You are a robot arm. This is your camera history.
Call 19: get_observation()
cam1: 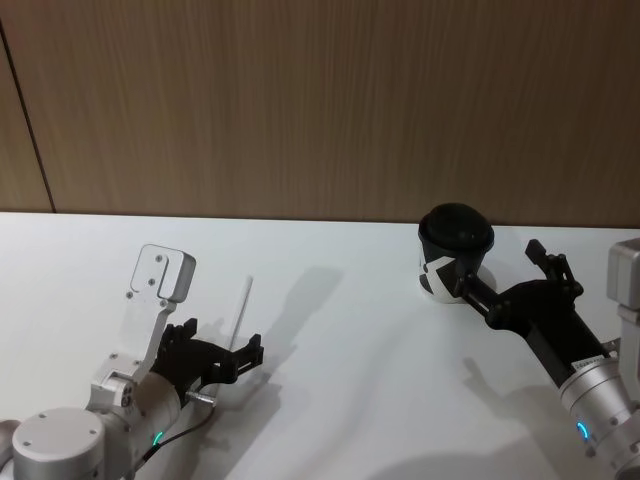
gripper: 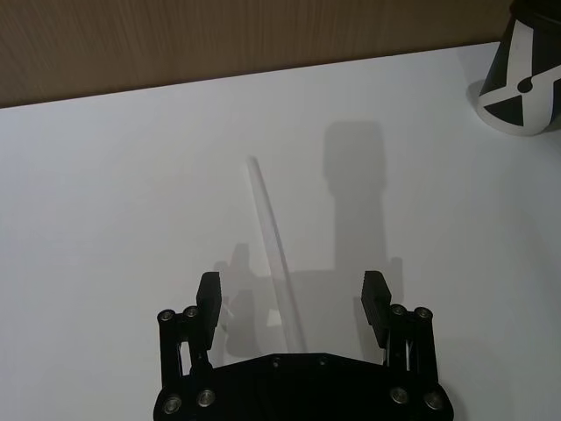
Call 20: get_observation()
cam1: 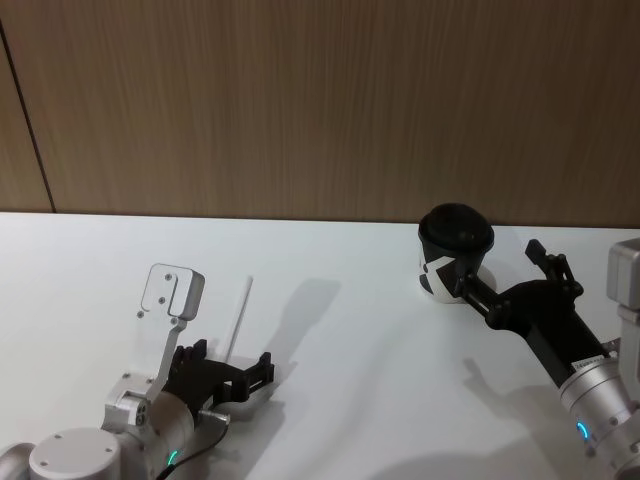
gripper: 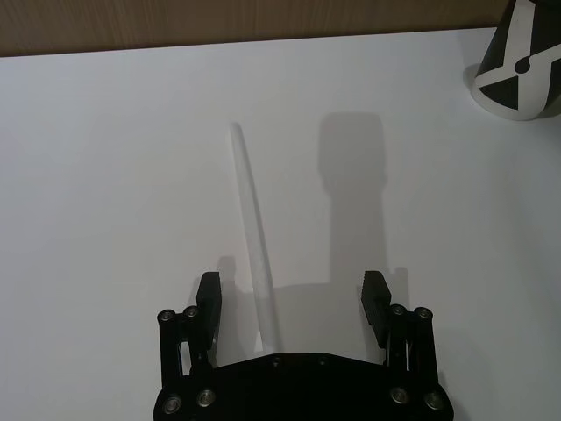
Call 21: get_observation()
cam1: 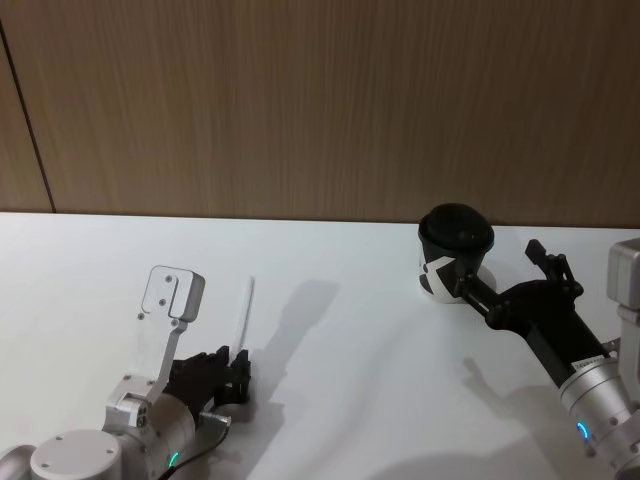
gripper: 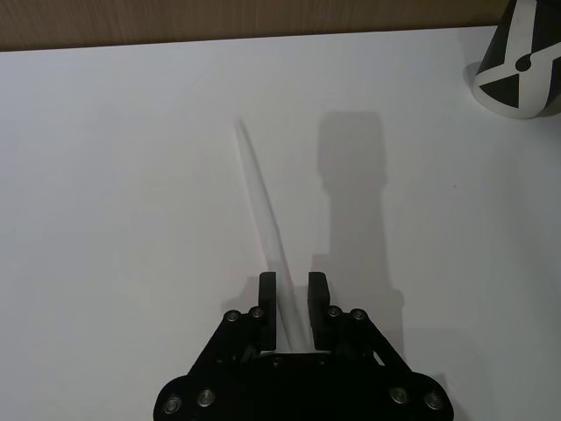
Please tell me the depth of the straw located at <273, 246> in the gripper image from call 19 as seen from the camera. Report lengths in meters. 0.227 m
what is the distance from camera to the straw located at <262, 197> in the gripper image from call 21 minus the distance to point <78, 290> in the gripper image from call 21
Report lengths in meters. 0.046 m
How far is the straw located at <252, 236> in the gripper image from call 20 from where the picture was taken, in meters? 0.207 m
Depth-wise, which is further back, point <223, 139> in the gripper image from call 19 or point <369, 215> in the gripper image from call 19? Point <223, 139> in the gripper image from call 19
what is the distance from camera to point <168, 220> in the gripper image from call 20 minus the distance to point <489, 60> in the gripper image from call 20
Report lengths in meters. -0.079 m
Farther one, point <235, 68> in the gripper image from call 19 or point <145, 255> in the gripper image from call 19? Point <235, 68> in the gripper image from call 19
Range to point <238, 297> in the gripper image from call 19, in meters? 0.204 m
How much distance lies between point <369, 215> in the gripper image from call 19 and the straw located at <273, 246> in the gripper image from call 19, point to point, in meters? 0.073 m
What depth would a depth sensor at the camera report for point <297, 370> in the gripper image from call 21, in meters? 0.115 m
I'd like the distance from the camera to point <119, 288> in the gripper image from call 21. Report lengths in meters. 0.180 m
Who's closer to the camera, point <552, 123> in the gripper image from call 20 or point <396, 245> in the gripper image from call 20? Point <396, 245> in the gripper image from call 20
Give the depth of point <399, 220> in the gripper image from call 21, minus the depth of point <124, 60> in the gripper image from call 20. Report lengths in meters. -0.083 m
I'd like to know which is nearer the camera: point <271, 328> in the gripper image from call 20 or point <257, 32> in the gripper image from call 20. Point <271, 328> in the gripper image from call 20
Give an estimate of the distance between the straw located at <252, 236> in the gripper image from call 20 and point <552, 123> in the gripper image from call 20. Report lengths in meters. 0.293 m
